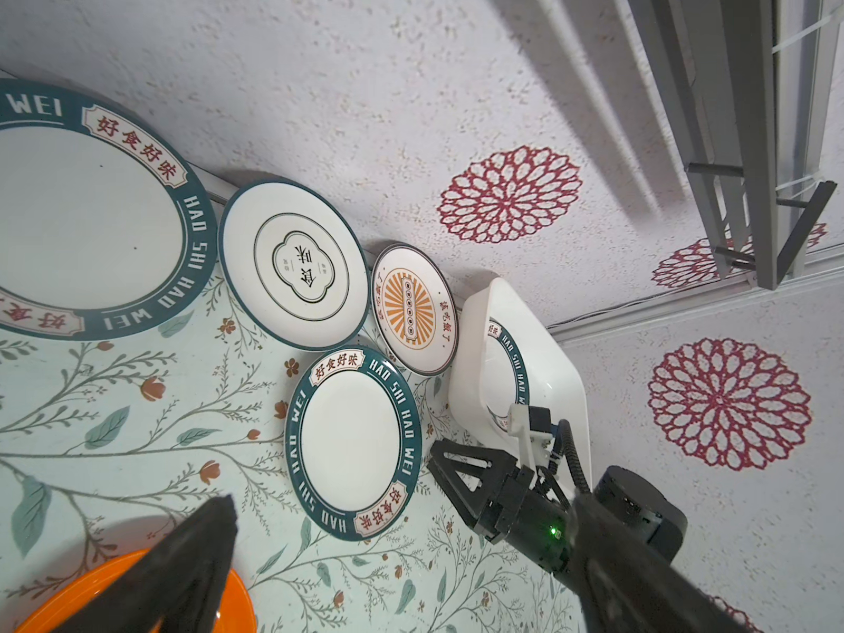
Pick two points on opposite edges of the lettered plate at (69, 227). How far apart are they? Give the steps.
Physical size ≈ 17.9 cm
Opposite edges: (70, 90), (70, 338)
Size in the image = 338 - 90 = 248 px
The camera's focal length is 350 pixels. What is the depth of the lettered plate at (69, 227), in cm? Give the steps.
Depth = focal length * physical size / size in the image = 350 * 17.9 / 248 = 25.3 cm
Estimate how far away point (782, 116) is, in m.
0.293
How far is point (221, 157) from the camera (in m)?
0.362
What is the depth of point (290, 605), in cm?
29.7
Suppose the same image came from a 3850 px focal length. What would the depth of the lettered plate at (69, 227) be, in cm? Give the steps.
Depth = focal length * physical size / size in the image = 3850 * 17.9 / 248 = 277.9 cm
